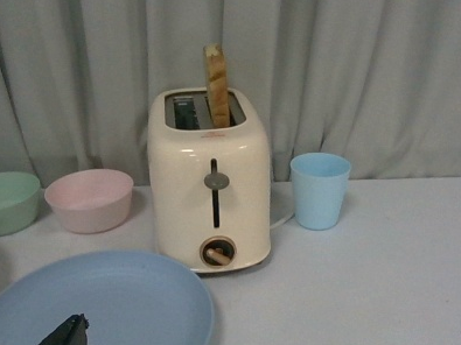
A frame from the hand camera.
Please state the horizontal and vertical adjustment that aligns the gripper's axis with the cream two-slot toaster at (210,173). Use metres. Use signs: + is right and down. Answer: [-0.019, 0.127]
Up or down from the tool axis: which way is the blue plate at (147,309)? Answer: down
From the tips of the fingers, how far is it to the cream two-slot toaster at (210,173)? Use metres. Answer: 0.367
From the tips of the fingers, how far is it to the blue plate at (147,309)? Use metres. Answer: 0.395
